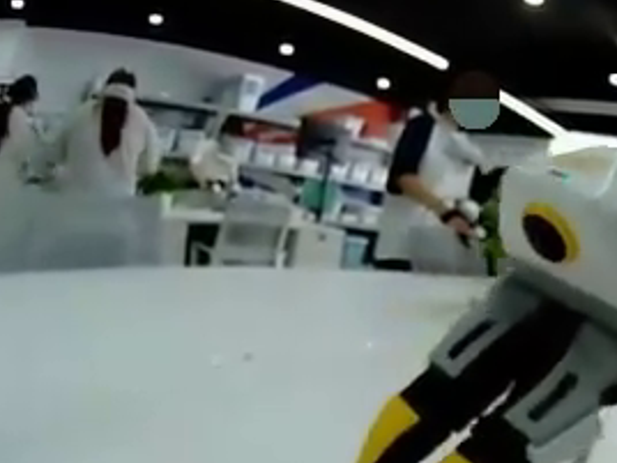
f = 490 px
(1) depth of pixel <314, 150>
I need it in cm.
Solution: Estimated at 427.9 centimeters.
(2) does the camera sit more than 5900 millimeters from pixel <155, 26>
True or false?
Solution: False.
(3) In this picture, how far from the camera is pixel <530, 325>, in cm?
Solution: It's 19.6 centimeters away.
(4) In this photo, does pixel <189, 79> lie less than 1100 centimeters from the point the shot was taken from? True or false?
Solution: True.
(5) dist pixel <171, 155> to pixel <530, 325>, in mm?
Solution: I'd say 4924 millimeters.
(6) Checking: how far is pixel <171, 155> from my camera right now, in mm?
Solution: Estimated at 4805 millimeters.
